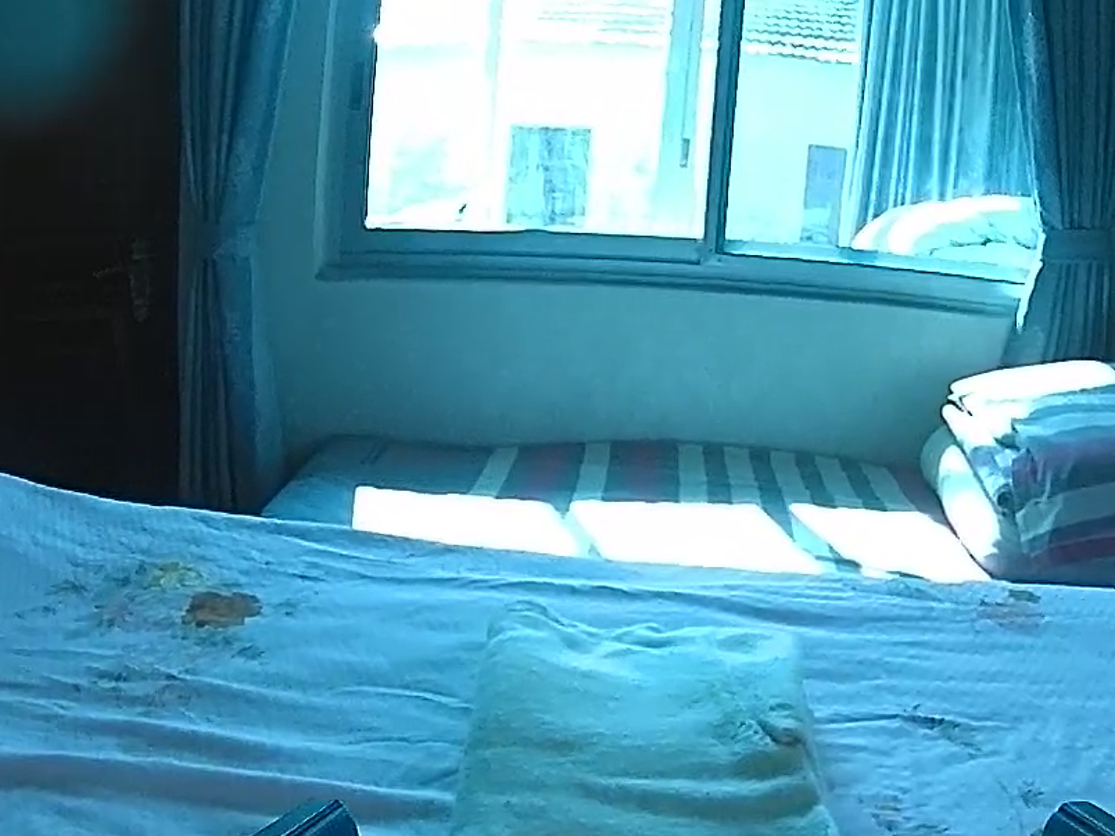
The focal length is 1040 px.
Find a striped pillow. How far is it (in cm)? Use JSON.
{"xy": [1107, 481], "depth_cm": 164.4}
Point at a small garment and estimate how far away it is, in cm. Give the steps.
Position in the image: (637, 781)
Edges: (460, 765), (823, 804)
Size in the image = sqrt((823 - 460)**2 + (804 - 765)**2) = 365 px
True size ~ 17.1 cm
Distance = focal length * true size / size in the image = 1040 * 17.1 / 365 = 48.7 cm
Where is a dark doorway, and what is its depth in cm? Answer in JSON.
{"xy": [52, 31], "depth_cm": 195.3}
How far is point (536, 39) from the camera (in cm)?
218.0
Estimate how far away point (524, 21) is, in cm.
216.1
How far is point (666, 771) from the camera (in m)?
0.49
